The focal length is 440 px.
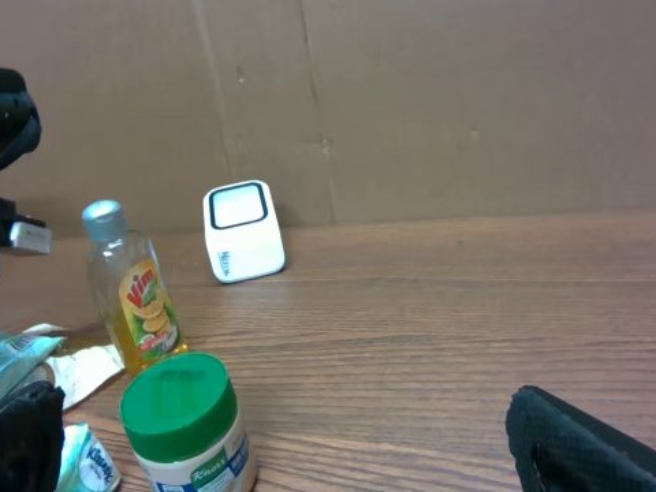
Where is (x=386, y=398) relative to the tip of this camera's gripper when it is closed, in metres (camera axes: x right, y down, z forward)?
(0.051, 0.082, 0.247)

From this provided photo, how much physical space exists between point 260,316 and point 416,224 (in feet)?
0.87

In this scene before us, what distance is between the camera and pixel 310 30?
1.787 ft

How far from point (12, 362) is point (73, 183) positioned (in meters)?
0.47

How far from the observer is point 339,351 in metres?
0.40

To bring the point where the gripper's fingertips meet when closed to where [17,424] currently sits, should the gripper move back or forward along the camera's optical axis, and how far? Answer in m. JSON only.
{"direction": "back", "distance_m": 0.020}

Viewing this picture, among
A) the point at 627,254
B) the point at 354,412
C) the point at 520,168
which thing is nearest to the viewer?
the point at 354,412

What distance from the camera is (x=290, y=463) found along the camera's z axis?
30.0 cm

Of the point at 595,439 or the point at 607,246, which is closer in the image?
the point at 595,439

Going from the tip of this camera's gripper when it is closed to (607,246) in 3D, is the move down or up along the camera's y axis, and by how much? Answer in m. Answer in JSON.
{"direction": "up", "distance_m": 0.034}

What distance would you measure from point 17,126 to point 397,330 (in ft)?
1.19

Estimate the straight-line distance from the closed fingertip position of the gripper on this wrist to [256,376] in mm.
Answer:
305

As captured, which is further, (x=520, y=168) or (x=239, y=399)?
(x=520, y=168)

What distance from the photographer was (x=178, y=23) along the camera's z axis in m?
0.58

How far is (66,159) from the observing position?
72.3cm

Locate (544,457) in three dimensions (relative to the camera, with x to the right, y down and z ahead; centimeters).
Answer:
(4.0, 3.9, 8.5)

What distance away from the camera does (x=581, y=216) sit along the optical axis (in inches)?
22.28

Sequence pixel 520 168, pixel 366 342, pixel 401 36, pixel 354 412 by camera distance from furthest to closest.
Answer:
1. pixel 520 168
2. pixel 401 36
3. pixel 366 342
4. pixel 354 412

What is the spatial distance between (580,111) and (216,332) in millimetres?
473

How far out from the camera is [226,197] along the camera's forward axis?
57.2 cm

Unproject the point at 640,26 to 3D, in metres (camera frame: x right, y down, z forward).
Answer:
(0.319, -0.225, 0.473)

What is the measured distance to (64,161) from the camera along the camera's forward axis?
28.63 inches

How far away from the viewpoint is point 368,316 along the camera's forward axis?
0.44 m

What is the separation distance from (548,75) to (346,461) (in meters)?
0.46

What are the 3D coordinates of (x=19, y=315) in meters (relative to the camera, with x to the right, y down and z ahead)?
(-0.400, 0.090, 0.544)

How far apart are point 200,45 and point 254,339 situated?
15.94 inches

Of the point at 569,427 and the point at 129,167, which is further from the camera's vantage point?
the point at 129,167
